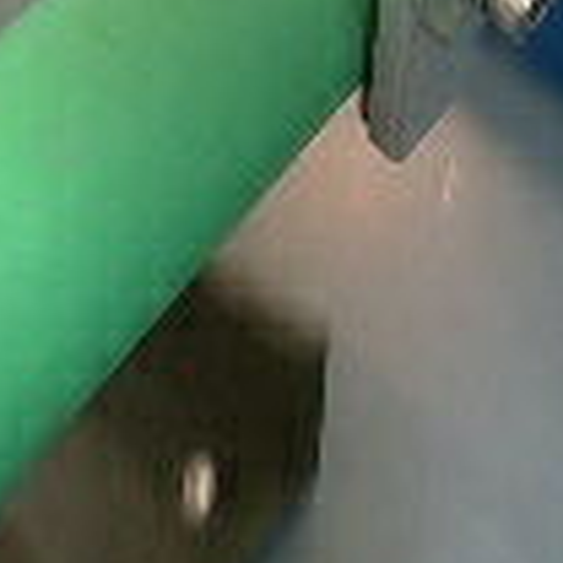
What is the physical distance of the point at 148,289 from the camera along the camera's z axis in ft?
0.391

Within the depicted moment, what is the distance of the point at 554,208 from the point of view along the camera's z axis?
321mm

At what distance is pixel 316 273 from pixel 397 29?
189 millimetres

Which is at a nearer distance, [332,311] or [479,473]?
[479,473]

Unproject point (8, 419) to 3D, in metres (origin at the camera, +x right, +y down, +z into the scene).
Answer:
(-0.035, 0.013, 0.110)

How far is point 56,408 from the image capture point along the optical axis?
0.378 ft

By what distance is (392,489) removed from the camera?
0.280 metres

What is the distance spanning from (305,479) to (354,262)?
6.7 cm

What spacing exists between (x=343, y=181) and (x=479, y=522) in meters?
0.106

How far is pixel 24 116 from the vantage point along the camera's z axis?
11.0 centimetres

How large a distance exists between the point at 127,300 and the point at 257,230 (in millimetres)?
202

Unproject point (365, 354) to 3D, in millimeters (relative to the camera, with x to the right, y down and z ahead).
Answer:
(29, 18, 298)

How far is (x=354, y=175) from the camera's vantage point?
327 millimetres

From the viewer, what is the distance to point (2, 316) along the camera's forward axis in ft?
0.348

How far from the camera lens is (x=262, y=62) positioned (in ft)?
0.398

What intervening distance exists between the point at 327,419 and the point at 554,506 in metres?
0.075

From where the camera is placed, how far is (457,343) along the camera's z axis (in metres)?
0.300

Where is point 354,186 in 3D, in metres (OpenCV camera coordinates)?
(0.028, -0.028, 0.325)

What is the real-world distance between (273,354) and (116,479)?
7.2cm
